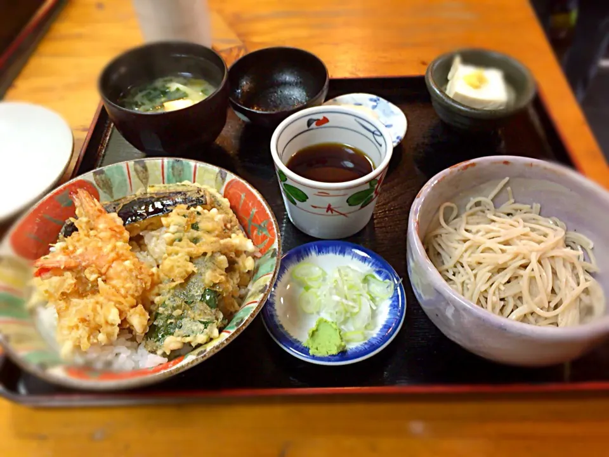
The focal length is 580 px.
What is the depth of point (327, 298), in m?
0.39
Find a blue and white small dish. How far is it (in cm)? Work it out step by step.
Location: (301, 322)
Opposite edges: (262, 310), (405, 297)
Apparent size = sqrt((405 - 262)^2 + (310 - 297)^2) = 144 px
True size: about 9.8 cm
Distance from the camera = focal length * true size / apparent size = 580 * 9.8 / 144 = 39.5 cm
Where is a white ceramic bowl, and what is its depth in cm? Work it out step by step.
Location: (325, 196)
Opposite edges: (328, 238), (333, 106)
Apparent size = sqrt((333 - 328)^2 + (238 - 106)^2) = 132 px
True size: about 9.8 cm
Distance from the camera = focal length * true size / apparent size = 580 * 9.8 / 132 = 43.1 cm
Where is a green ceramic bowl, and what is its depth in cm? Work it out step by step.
Location: (476, 115)
Opposite edges: (429, 91), (534, 87)
Apparent size = sqrt((534 - 429)^2 + (91 - 87)^2) = 105 px
True size: about 8.8 cm
Distance from the camera = focal length * true size / apparent size = 580 * 8.8 / 105 = 48.6 cm
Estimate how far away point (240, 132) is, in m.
0.52
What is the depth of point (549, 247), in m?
0.38
